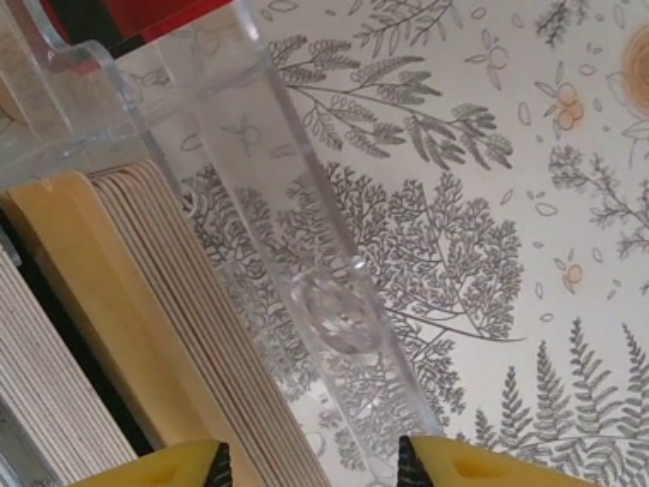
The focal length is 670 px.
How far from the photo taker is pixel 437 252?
24.1 centimetres

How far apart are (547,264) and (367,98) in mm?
104

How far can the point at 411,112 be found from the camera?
22.8 centimetres

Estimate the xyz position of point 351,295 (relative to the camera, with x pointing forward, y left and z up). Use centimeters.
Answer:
(22.7, -0.9, -1.7)

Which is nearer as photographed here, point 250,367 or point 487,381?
point 250,367

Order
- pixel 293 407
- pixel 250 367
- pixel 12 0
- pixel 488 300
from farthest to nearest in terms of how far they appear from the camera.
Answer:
pixel 488 300
pixel 293 407
pixel 12 0
pixel 250 367

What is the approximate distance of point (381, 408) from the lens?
0.786 feet

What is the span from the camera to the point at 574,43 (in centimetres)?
25.8

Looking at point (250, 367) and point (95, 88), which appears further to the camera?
point (95, 88)

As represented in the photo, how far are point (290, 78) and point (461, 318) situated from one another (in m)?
0.109

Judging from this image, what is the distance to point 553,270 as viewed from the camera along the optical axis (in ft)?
0.883

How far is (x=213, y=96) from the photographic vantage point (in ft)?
0.643

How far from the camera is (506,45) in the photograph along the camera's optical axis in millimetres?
243

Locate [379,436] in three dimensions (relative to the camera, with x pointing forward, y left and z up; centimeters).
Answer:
(24.1, -1.9, -6.8)

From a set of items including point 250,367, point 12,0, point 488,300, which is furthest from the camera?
point 488,300

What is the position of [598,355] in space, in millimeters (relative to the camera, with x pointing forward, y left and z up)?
(288, -116, -47)

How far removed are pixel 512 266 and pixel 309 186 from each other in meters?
0.093

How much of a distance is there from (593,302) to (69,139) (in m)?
0.215

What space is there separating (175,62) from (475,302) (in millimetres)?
139

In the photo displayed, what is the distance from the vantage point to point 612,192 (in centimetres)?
27.8

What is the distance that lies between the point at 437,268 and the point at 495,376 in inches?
2.11

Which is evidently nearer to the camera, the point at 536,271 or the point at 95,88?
the point at 95,88

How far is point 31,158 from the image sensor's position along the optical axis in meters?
0.176
